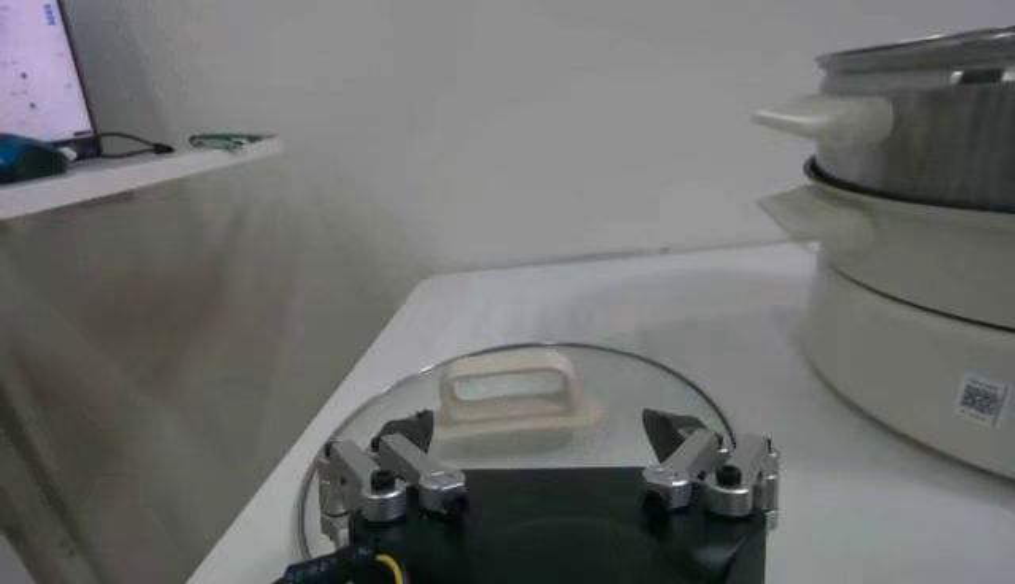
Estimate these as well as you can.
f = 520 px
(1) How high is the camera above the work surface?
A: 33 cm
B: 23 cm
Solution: B
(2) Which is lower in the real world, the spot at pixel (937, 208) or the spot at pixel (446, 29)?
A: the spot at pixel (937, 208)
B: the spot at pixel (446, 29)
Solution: A
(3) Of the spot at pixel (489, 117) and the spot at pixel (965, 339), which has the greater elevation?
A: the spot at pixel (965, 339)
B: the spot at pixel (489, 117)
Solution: B
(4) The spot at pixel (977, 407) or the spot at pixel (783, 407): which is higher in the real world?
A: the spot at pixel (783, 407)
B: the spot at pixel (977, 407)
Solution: B
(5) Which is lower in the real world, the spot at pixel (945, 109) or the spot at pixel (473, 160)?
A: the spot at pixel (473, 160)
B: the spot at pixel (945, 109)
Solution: A
